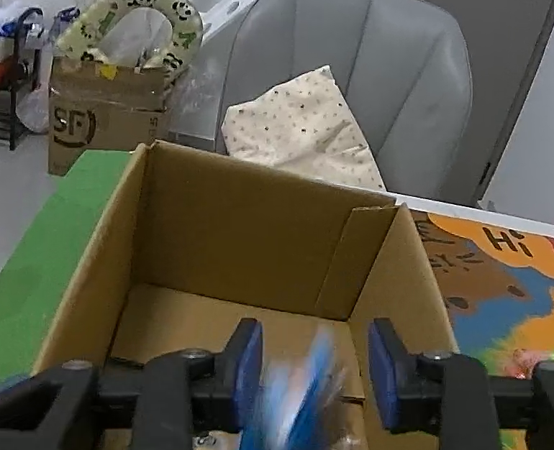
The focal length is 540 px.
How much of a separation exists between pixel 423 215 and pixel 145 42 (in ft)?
4.174

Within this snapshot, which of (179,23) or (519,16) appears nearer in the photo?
(179,23)

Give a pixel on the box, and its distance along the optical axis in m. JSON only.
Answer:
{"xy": [250, 219], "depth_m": 0.316}

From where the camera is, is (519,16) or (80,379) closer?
(80,379)

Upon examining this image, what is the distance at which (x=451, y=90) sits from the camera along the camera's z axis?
0.955 meters

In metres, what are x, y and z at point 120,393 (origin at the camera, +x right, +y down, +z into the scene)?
(-0.031, 0.033, 0.098)

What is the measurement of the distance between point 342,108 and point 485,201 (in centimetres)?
137.4

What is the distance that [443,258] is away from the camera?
46.9 cm

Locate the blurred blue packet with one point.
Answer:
[296,406]

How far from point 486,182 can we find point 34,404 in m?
2.264

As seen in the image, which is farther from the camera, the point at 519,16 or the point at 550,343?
the point at 519,16

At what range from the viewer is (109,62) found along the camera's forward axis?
5.022 ft

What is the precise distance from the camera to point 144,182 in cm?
30.1

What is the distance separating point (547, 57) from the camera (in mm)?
1804

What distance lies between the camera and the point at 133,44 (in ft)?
5.033

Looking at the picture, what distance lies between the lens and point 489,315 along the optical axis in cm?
41.0

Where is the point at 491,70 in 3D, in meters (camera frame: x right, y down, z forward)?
(0.821, -0.593, 1.889)

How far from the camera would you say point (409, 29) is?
3.252 ft

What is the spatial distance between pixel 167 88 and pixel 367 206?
1.418 meters
